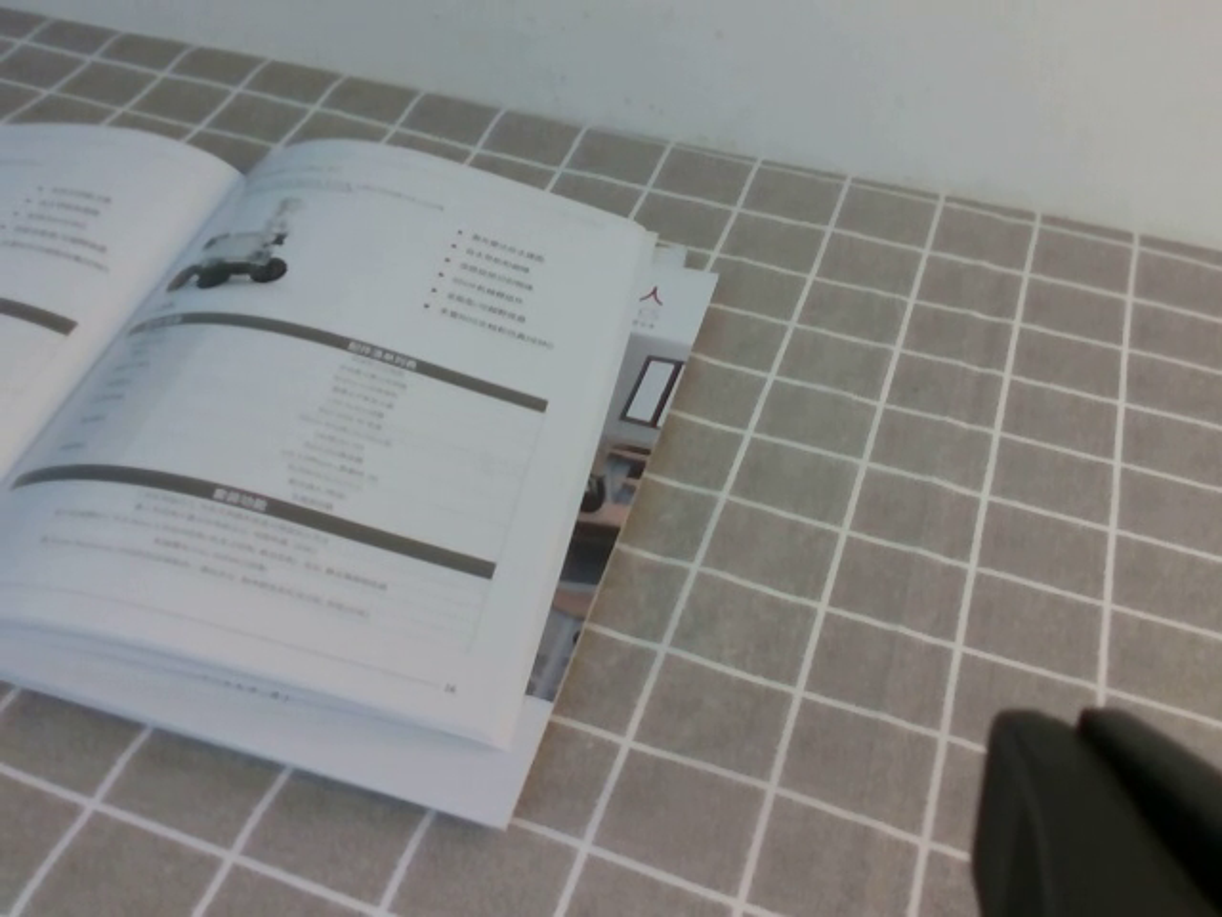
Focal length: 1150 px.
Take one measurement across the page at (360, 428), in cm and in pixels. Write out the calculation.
Physical size ≈ 20.0 cm
Opposite edges: (107, 356), (578, 491)
Apparent size = sqrt((578 - 107)^2 + (491 - 356)^2) = 490 px
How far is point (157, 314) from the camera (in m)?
0.480
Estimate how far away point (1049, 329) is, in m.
0.531
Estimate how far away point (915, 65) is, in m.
0.555
